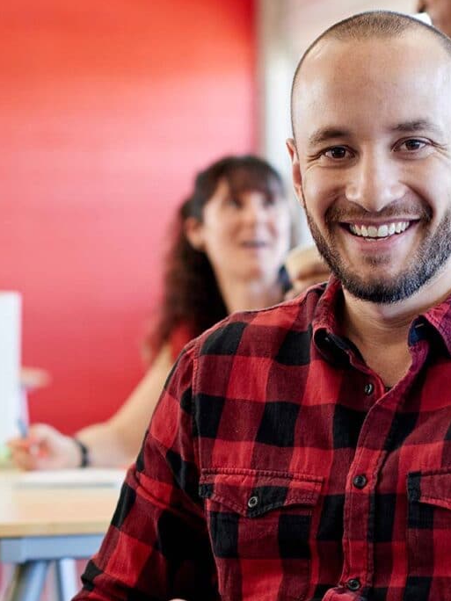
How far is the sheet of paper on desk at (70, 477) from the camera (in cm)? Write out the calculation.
Endpoints: (16, 478), (124, 478)
Actual span ≈ 22.5 cm
Span in pixels = 124 - 16 = 108 px
Focal length ≈ 1200 px
Distance = focal length · actual span / span in pixels = 1200 · 22.5 / 108 = 250.0 cm
